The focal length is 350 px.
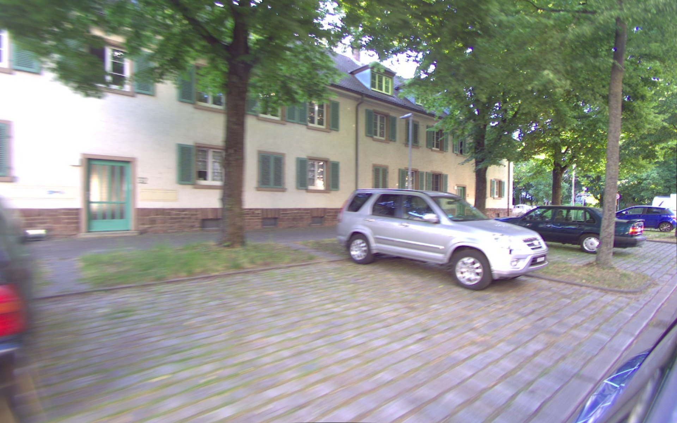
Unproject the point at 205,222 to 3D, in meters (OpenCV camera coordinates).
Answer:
(-4.77, 0.52, 12.95)

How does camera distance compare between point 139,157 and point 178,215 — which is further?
point 178,215

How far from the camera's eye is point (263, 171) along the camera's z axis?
1432 cm

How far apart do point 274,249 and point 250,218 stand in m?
5.82

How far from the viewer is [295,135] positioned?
15324 mm

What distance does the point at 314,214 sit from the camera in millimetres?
16047

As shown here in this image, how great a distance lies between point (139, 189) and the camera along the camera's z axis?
37.6 feet

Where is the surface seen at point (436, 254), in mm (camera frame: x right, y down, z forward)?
(1871, 831, 6383)

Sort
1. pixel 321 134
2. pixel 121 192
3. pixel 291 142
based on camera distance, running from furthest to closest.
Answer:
pixel 321 134, pixel 291 142, pixel 121 192

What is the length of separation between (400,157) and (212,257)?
14895 mm

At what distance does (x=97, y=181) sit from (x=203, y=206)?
10.8 ft

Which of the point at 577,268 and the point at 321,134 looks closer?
the point at 577,268

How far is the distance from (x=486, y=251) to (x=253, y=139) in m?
10.6

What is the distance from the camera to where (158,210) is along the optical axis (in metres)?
11.8

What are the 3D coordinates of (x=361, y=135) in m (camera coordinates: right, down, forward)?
(1.42, -3.53, 17.94)

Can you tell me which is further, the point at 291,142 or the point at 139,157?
the point at 291,142

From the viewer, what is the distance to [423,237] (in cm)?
659

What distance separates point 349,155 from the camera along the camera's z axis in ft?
57.1

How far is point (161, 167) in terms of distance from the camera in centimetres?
1184

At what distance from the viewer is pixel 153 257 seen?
6845 mm

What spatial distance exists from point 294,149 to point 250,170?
7.67ft

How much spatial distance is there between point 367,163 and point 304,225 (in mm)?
5000

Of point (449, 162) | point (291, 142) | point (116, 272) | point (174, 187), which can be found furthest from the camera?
point (449, 162)
